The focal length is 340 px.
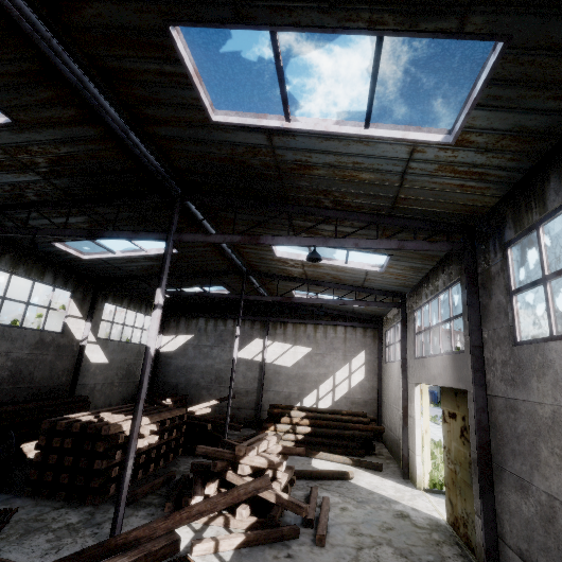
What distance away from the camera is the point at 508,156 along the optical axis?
575 cm

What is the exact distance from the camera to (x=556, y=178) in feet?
17.1

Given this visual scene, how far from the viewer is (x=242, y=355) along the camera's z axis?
24360 mm

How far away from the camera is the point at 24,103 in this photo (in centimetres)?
664

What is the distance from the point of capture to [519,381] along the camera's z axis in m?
6.13

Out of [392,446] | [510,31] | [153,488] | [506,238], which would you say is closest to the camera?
[510,31]

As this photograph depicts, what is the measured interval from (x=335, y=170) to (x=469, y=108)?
2871mm

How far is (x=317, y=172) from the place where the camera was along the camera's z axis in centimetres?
746

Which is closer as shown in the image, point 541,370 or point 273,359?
point 541,370

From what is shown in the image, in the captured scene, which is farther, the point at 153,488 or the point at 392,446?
the point at 392,446

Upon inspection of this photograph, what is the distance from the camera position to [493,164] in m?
6.04

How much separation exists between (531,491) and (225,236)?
8.28 m

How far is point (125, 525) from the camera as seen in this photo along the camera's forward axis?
29.2ft

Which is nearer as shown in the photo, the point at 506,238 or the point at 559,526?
the point at 559,526

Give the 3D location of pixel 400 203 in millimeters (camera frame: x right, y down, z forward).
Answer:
(2894, -1890, 8032)

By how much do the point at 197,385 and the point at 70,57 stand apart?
2173 cm

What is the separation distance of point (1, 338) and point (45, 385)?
10.7ft

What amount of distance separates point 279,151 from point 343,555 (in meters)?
9.28

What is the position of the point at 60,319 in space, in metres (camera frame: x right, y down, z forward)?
(-30.33, 5.29, 48.55)

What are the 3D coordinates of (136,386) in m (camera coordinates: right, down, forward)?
(-9.44, 6.88, 22.92)

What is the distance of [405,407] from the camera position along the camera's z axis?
1484 centimetres

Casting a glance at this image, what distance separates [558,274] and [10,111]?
10.4 metres

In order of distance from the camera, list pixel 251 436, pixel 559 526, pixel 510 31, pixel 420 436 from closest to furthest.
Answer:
pixel 510 31
pixel 559 526
pixel 420 436
pixel 251 436
